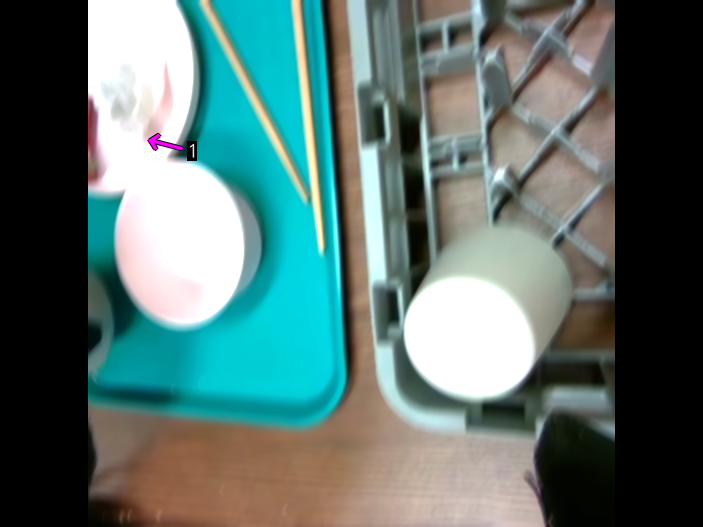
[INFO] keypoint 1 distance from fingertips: 36.0 cm
